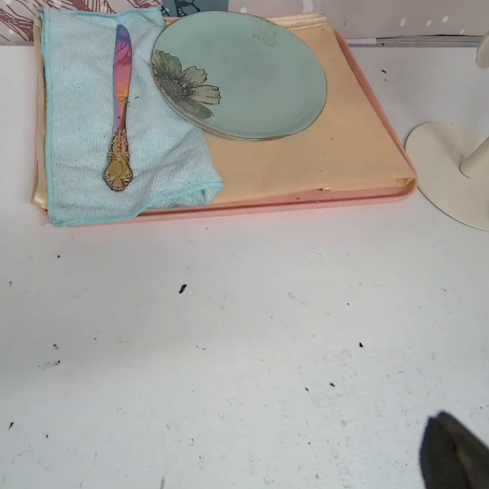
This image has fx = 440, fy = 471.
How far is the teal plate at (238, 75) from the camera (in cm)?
48.5
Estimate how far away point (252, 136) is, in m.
0.439
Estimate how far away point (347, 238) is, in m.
0.416
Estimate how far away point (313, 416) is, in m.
0.322
